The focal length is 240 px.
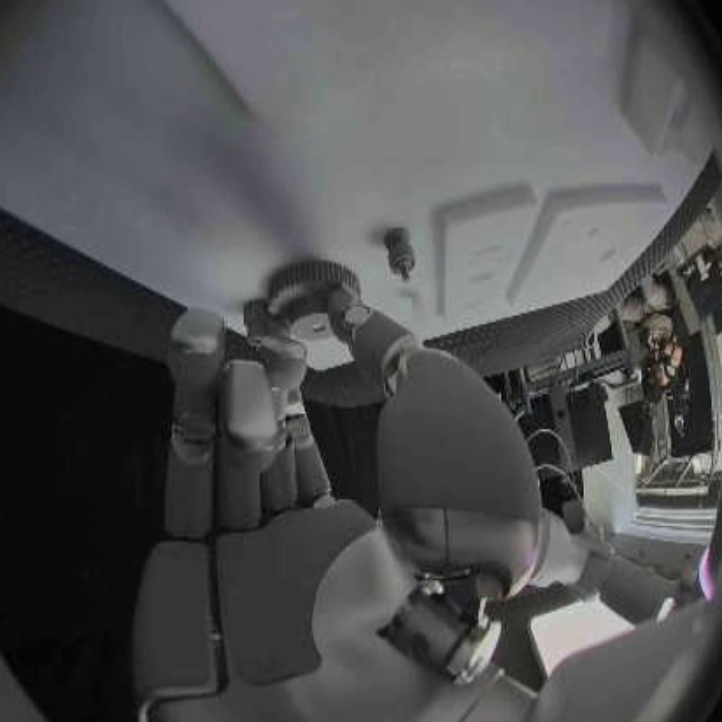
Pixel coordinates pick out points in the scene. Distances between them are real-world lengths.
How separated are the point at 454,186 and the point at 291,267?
0.089 meters

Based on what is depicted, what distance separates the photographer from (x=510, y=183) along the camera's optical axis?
87 millimetres

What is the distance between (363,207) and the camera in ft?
0.319

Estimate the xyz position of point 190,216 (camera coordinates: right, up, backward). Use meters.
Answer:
(-0.072, 0.051, -0.077)

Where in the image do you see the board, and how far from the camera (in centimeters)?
(447,123), 6.5 centimeters

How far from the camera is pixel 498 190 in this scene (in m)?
0.092

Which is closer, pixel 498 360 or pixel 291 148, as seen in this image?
pixel 291 148

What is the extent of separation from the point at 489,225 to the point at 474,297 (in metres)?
0.080

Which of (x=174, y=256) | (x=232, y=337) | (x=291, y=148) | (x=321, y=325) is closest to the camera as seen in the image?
(x=291, y=148)

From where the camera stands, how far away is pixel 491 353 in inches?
15.16

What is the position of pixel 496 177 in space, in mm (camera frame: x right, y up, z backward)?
(62, 65, -86)

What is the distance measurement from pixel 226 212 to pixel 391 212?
0.241 feet

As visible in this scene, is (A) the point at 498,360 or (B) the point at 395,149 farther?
(A) the point at 498,360

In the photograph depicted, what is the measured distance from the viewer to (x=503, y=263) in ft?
0.454

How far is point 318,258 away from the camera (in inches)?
4.83

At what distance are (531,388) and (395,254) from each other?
123.5cm

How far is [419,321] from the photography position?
21.9 centimetres

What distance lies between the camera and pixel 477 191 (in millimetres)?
93
